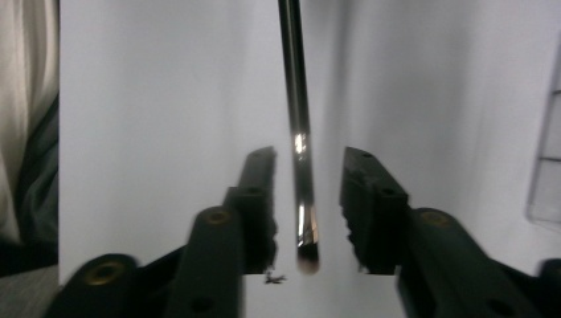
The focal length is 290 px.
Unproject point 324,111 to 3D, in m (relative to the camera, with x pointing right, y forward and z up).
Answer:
(0.029, 0.185, 0.031)

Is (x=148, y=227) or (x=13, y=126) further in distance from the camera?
(x=13, y=126)

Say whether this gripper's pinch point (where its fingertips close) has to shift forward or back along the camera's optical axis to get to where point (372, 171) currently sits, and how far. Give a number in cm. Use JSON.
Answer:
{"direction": "back", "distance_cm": 2.5}

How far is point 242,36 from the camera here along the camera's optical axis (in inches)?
7.16

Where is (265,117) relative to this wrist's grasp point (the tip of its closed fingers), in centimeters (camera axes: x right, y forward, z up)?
(-1.8, 7.4, 3.6)

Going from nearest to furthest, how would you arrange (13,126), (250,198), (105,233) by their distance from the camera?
(250,198) < (105,233) < (13,126)

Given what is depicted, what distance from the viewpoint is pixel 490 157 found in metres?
0.18

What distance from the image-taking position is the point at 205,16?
182 millimetres

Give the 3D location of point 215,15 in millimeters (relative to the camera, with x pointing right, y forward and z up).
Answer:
(-41, 181, 92)

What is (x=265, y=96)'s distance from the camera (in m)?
0.18

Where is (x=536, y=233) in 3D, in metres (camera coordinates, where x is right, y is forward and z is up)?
(0.168, 0.187, -0.048)

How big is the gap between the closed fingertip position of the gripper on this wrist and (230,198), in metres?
0.04

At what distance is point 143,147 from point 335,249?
0.15m

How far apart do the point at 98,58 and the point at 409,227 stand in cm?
20.8

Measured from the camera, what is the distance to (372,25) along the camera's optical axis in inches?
7.01

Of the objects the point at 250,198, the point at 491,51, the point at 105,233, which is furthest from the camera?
the point at 105,233

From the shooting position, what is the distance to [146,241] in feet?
0.65

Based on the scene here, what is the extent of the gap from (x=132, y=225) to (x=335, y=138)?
0.15 metres

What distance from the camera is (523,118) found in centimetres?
18.0

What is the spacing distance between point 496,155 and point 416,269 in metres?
0.16

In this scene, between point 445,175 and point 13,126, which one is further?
point 13,126

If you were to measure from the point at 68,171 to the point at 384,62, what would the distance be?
22.3 centimetres

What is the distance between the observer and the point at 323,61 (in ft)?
0.59

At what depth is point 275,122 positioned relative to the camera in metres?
0.19

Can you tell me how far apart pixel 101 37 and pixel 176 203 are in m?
0.12

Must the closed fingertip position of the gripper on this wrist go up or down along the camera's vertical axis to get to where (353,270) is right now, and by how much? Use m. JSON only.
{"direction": "down", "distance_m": 0.067}

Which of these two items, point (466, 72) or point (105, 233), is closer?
point (466, 72)
